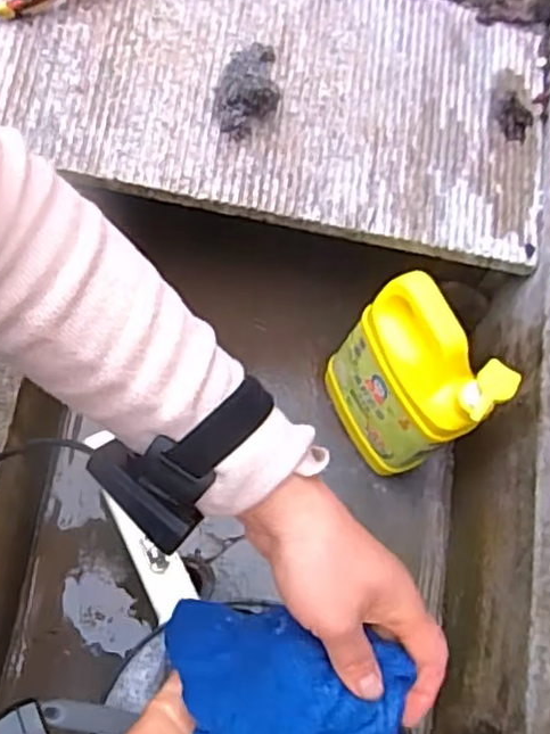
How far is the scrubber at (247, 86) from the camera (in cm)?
66.9
